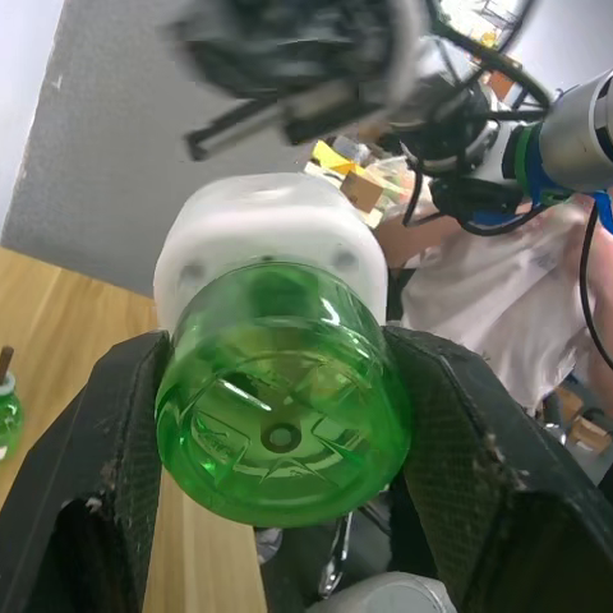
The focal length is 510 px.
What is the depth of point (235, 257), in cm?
10.2
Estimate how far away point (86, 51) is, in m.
0.60
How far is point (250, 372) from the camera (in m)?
0.08
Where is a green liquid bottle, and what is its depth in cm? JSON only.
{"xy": [282, 405], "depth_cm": 7.9}
